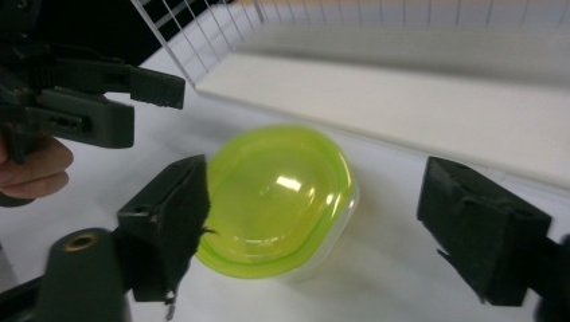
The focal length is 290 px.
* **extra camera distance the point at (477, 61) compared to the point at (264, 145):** 0.045 meters
